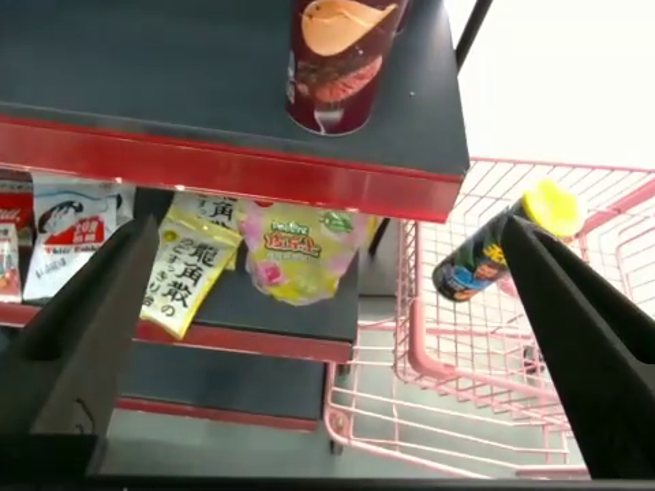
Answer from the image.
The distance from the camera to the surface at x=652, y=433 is 7.2 cm.
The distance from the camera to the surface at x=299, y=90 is 30.2 cm.
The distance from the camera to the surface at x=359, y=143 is 32.2 cm.
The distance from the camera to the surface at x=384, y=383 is 114.4 cm.
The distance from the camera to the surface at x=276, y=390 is 101.1 cm.
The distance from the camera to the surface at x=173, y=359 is 100.5 cm.
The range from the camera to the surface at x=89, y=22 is 35.9 cm.
